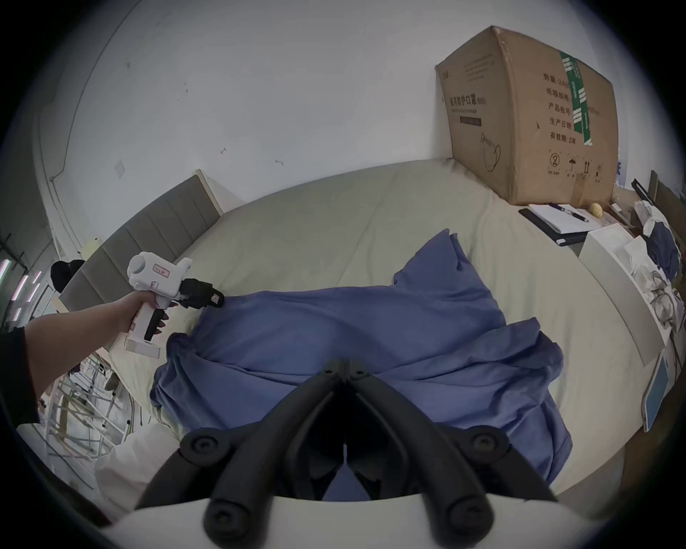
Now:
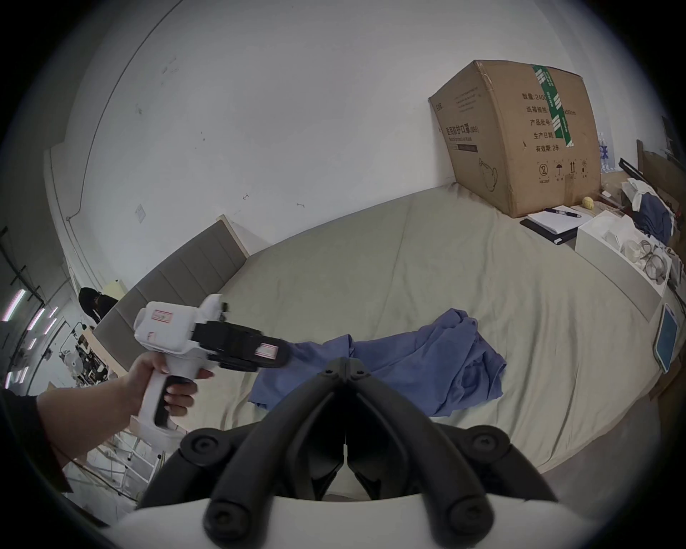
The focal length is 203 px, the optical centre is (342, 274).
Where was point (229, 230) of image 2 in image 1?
[204, 186]
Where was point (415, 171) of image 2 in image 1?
[409, 139]
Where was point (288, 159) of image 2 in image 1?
[271, 113]
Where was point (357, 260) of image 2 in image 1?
[323, 225]
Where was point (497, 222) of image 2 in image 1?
[492, 205]
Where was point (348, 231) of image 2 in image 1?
[323, 194]
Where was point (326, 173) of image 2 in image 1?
[310, 131]
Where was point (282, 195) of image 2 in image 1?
[262, 150]
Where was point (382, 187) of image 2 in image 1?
[370, 152]
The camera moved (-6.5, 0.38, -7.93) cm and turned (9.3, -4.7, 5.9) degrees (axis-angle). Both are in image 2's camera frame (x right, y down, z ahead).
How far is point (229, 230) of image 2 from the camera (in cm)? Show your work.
Match in image 1: (204, 186)
Lens distortion: too large to triangulate
Estimated depth ≈ 135.8 cm
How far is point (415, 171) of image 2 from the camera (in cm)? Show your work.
Match in image 1: (409, 139)
Lens distortion: too large to triangulate
Estimated depth ≈ 101.0 cm
